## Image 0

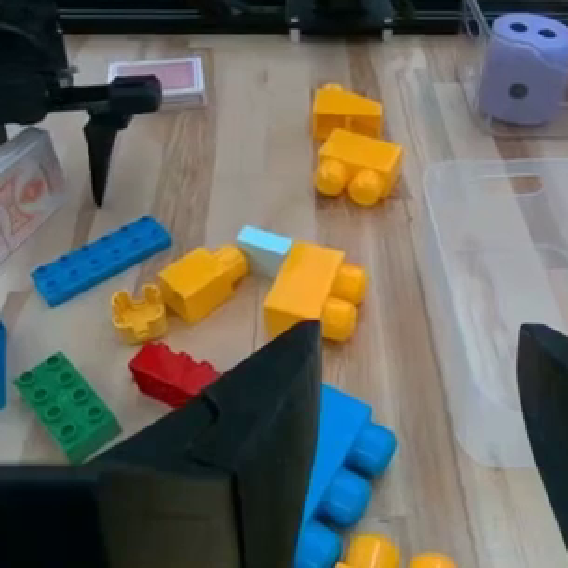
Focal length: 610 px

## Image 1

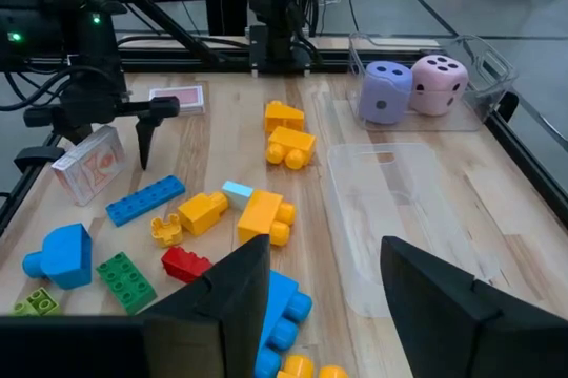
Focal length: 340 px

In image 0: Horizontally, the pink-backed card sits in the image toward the left.
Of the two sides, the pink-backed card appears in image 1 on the left.
